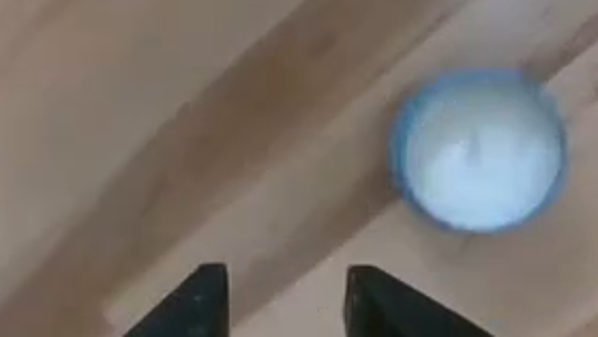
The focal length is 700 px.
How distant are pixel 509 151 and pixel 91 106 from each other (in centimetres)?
16.9

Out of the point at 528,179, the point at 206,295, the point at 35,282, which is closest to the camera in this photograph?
the point at 206,295

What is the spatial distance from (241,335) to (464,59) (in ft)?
0.49

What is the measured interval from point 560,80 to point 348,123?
0.09 m

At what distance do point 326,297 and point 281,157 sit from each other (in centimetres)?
6.3

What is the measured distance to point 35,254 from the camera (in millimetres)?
297

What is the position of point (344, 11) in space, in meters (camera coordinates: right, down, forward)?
(0.017, -0.064, 0.290)

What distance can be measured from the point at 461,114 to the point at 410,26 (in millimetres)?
48

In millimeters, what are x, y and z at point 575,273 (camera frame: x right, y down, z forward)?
(114, 44, 302)

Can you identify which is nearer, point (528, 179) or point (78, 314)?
point (528, 179)

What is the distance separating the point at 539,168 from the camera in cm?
26.7

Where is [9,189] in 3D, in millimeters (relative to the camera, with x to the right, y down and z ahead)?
(-128, 9, 294)

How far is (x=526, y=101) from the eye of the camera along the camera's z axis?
26.5cm

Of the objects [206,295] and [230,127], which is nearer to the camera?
[206,295]

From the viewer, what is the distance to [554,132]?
10.47 inches

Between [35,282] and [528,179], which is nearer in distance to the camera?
[528,179]

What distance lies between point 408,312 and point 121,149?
0.23m

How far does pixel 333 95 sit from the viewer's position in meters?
0.29

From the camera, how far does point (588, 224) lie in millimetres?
300

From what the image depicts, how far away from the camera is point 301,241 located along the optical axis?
0.980 feet

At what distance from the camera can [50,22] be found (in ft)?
0.94

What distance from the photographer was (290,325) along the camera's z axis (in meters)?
0.30

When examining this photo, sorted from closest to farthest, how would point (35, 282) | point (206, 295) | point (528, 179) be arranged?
point (206, 295) → point (528, 179) → point (35, 282)
